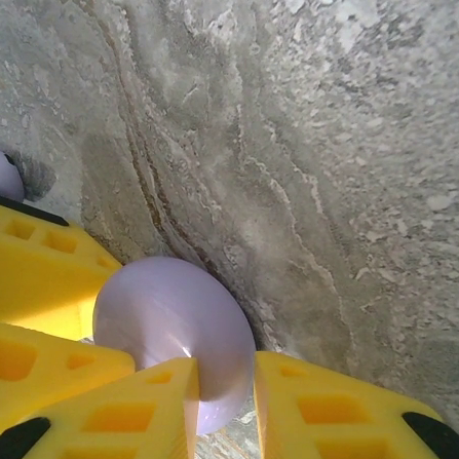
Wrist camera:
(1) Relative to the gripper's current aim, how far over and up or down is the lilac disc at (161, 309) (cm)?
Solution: Left by 1.5 cm; up by 1.1 cm.
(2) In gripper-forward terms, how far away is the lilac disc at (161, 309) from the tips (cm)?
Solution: 0.9 cm.
